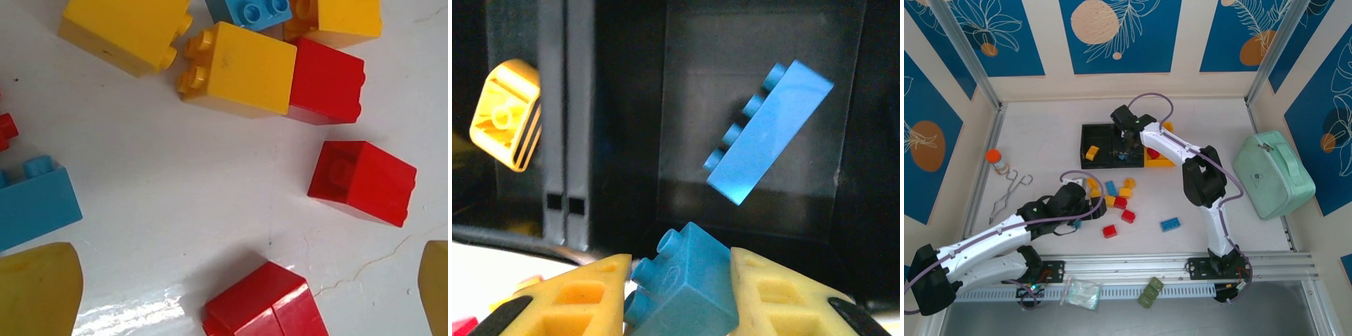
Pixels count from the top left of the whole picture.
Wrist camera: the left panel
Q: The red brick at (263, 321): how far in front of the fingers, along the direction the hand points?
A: That'd be 4.9 centimetres.
